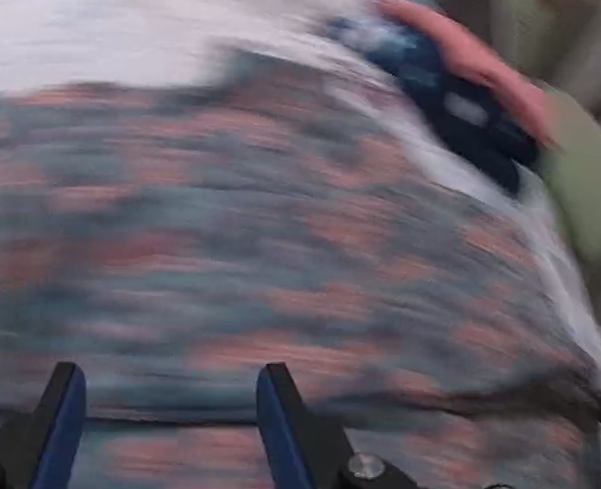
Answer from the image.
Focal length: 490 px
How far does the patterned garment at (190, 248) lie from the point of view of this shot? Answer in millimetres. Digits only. 216
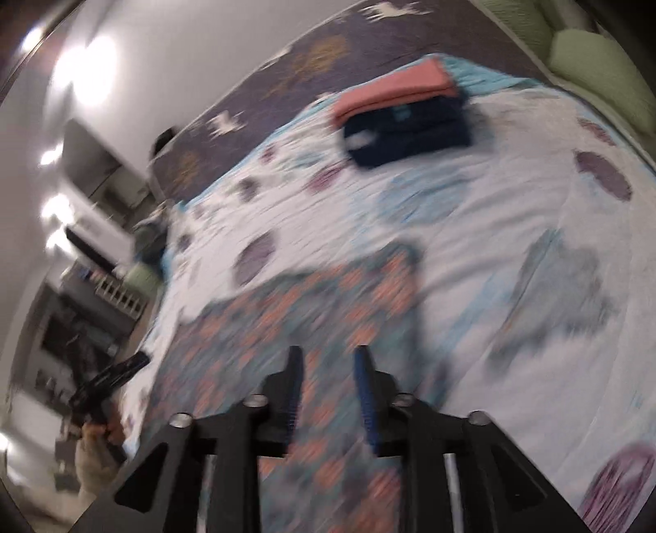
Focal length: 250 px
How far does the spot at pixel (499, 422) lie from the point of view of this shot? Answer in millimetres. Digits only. 107
